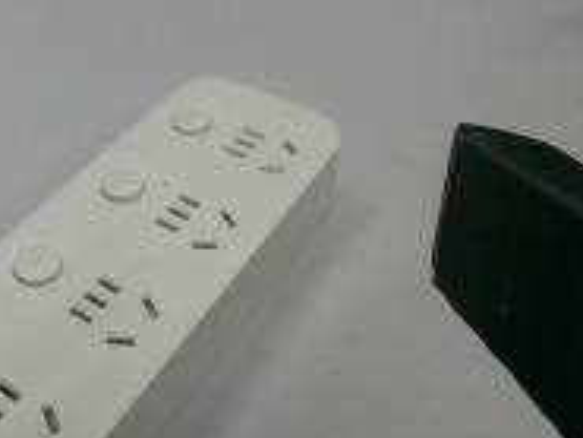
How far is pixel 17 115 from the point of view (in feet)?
0.974

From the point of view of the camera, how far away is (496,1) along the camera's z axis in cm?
40.2

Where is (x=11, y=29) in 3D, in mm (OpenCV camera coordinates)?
(-152, -103, 348)

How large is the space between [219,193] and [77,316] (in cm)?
6.6

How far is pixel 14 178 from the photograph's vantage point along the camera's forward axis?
266 millimetres

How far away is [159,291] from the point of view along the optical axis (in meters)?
0.197

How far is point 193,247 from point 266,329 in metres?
0.039

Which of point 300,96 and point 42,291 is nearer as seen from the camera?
point 42,291

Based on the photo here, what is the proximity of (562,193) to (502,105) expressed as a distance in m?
0.252

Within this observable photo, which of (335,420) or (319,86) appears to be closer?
(335,420)

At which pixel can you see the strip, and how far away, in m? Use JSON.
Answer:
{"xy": [115, 307], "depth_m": 0.192}

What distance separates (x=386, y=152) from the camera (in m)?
0.300

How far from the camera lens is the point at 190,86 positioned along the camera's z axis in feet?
0.887

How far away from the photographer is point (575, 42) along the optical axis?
375 millimetres

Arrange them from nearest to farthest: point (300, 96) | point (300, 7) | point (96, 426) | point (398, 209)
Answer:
point (96, 426), point (398, 209), point (300, 96), point (300, 7)

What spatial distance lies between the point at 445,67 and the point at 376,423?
201mm

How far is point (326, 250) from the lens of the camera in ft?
0.842

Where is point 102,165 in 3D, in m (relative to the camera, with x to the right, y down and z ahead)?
(-0.067, -0.019, 0.234)
